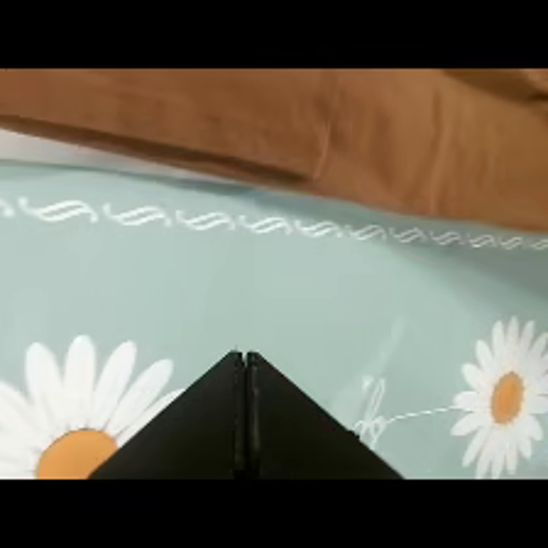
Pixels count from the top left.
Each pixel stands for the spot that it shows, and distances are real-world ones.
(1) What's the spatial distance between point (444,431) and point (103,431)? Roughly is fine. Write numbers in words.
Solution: Two hundred thirty-two millimetres.
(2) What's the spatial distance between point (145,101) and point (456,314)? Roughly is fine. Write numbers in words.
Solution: Two hundred forty-two millimetres.
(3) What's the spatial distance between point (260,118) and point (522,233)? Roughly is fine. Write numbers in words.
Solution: Two hundred twenty-nine millimetres.
